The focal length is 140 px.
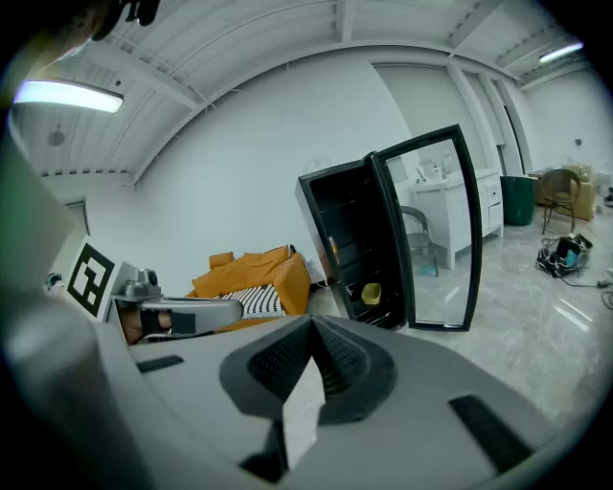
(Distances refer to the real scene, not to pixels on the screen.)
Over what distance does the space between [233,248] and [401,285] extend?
171.5 cm

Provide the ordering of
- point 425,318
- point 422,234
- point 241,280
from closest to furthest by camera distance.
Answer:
point 422,234 < point 425,318 < point 241,280

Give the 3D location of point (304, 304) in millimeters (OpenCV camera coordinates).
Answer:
(-52, 521, 1188)

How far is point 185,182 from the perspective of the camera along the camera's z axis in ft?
4.764

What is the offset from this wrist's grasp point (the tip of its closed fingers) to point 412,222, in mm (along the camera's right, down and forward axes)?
(475, -153, 474)

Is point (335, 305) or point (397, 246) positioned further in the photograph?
point (335, 305)

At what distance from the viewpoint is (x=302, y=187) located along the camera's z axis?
1.857ft

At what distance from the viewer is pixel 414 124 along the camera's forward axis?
3.912ft

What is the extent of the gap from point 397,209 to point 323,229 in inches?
13.58

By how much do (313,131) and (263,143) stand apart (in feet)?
1.749

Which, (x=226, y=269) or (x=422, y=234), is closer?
(x=422, y=234)

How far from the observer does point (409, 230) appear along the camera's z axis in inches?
23.59

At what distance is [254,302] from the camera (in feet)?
3.704

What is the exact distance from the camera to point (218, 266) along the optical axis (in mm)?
1610

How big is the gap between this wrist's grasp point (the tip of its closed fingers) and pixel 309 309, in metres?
1.414

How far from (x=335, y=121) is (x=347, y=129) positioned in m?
0.148

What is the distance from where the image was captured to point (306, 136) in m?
1.255

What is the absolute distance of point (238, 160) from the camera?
1373mm

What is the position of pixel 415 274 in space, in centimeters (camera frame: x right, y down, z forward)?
(54.8, 15.6, 65.1)

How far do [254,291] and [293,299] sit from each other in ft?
1.796

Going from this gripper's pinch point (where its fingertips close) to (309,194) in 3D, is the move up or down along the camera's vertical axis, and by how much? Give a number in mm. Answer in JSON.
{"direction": "up", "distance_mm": 256}

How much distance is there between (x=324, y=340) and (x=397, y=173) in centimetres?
68.8

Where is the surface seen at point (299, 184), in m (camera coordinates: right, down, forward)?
(-0.045, -0.250, 0.575)

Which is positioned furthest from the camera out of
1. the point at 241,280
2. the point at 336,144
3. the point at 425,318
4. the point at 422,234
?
the point at 241,280

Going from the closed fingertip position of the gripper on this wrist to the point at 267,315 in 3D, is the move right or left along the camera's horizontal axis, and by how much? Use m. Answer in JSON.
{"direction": "left", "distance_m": 0.319}

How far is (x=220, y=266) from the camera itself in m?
1.594
